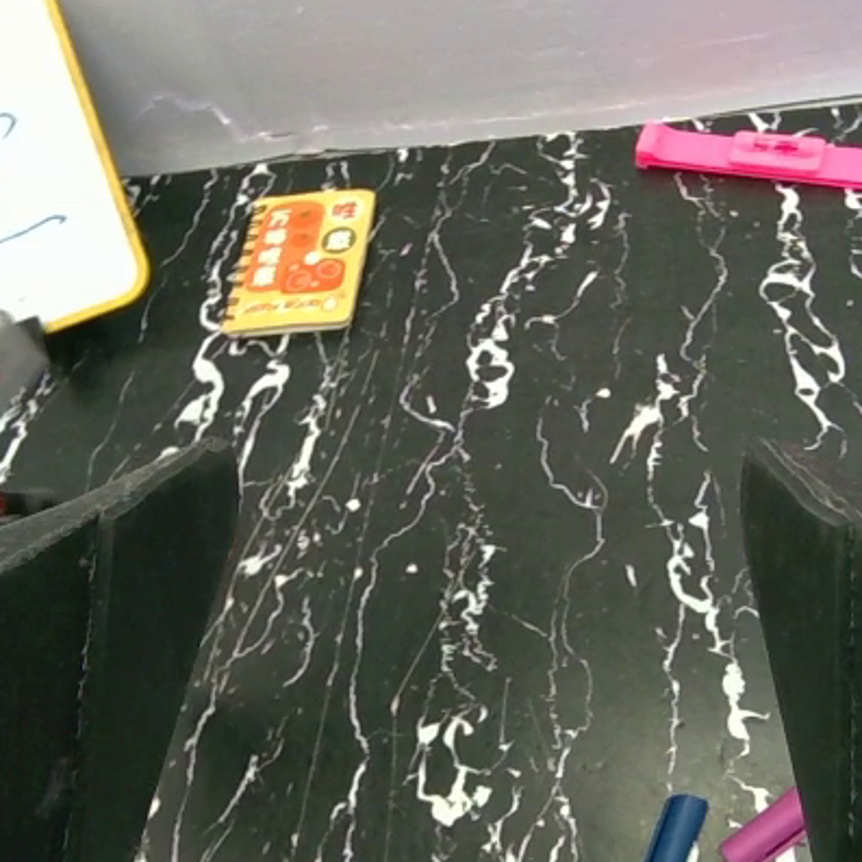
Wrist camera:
Compared with the spot now at the image centre, does the purple cap @ 780,813 slip out of the picture earlier or later when the camera turns left?
Earlier.
In a per-half count of items, which half's total, left or right, does the purple cap @ 780,813 not add to?
Left.
